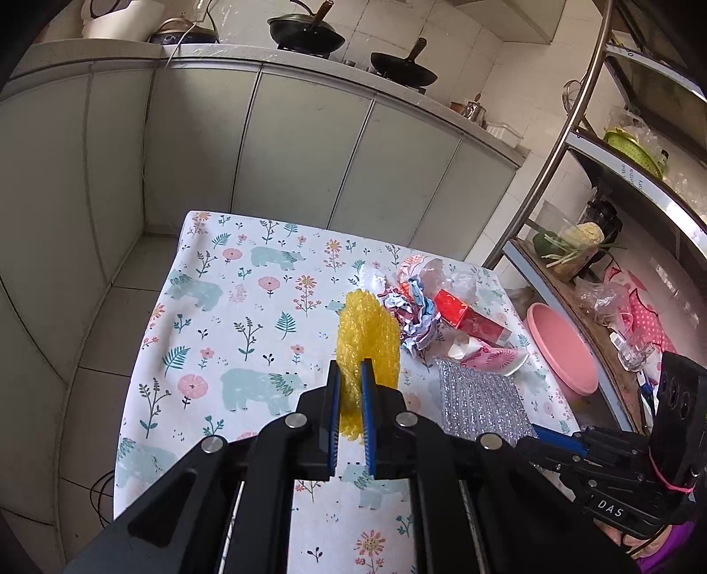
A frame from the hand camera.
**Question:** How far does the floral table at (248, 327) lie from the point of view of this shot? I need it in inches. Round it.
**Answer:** About 9 in

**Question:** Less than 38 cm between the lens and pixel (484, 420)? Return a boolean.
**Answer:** True

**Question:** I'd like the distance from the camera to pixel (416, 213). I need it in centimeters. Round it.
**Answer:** About 111 cm

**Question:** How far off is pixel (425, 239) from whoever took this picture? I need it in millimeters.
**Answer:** About 1231 mm

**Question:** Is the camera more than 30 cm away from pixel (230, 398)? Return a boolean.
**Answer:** False

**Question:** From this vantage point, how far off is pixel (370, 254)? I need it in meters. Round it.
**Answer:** About 0.37 m

